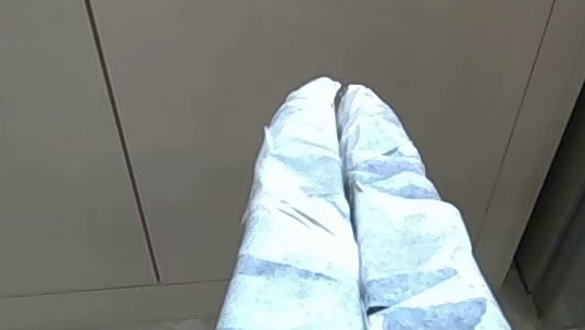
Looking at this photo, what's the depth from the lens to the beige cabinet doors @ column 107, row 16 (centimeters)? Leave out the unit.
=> 65.0
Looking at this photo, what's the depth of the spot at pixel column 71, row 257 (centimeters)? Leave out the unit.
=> 93.9
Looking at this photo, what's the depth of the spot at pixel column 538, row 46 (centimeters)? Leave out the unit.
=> 75.8
